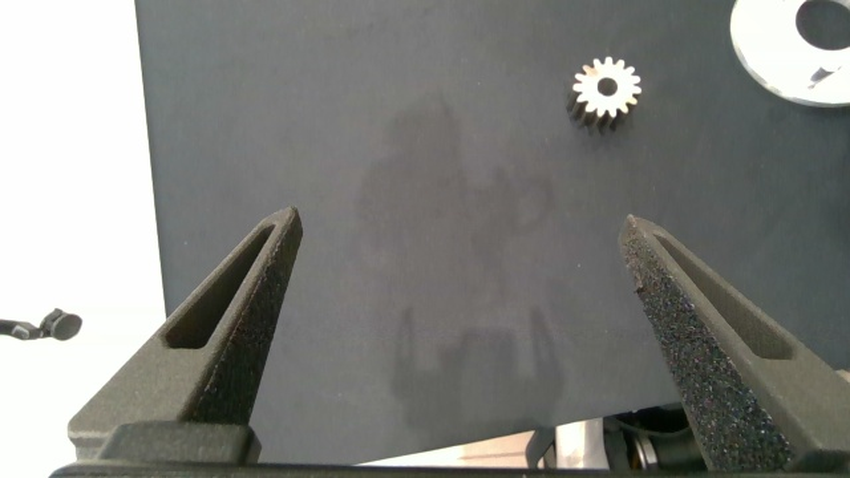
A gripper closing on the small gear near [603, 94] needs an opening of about 4.9 cm.
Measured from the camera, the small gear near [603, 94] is 34.8 cm away.
